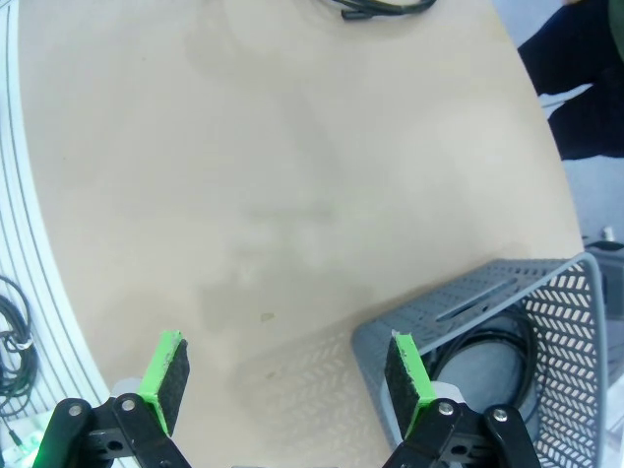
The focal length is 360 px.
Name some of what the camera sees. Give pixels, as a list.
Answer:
- cable (495, 344)

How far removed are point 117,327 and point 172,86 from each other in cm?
24.5

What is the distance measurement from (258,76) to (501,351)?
1.311ft

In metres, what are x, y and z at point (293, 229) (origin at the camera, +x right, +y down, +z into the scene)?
(-0.017, -0.005, 0.334)

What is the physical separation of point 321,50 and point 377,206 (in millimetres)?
171

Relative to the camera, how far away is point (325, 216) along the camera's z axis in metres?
0.337

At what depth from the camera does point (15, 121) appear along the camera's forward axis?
0.292 m

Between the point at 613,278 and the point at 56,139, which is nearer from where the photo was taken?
the point at 56,139

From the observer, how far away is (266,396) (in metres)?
0.329

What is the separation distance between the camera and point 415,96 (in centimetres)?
35.1

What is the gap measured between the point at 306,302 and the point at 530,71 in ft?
2.686

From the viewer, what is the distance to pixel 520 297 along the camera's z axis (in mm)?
232

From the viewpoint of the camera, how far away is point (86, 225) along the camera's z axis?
30.7 centimetres

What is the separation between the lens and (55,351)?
0.299 meters

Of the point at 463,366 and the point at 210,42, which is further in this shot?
the point at 463,366

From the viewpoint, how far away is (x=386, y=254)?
1.133 ft

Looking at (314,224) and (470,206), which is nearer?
(314,224)

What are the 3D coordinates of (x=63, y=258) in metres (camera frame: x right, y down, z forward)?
(-0.253, 0.023, 0.303)
